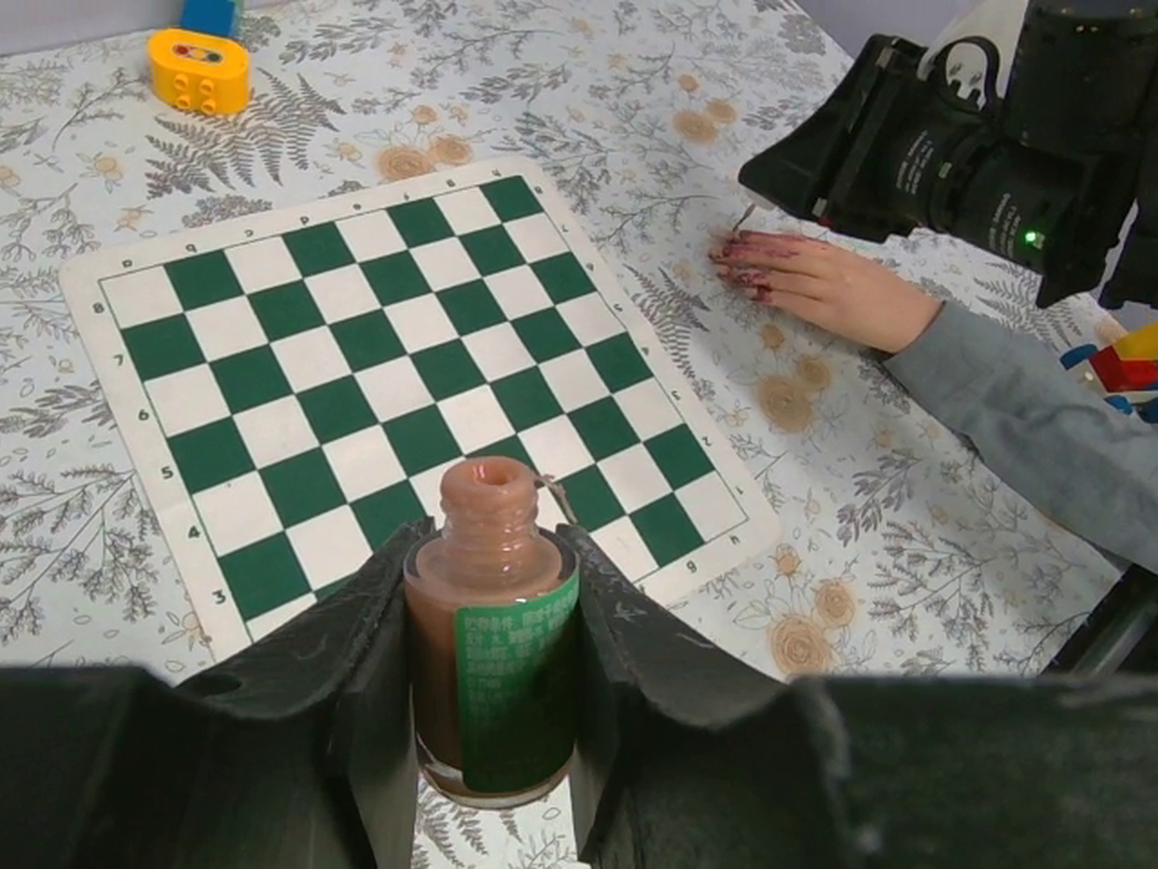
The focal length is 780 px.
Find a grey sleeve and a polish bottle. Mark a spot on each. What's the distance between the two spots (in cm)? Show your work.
Grey sleeve: at (1126, 480), depth ~ 53.5 cm
Polish bottle: at (493, 569), depth ~ 10.1 cm
Offset in the image plane ~ 43.4 cm
Depth offset = 53.5 - 10.1 = 43.4 cm
Straight-line distance = sqrt(offset in the image plane**2 + depth offset**2) = sqrt(43.4**2 + 43.4**2) = 61.4 cm
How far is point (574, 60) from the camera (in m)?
0.65
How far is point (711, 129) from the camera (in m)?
0.66
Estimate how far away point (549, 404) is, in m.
0.49
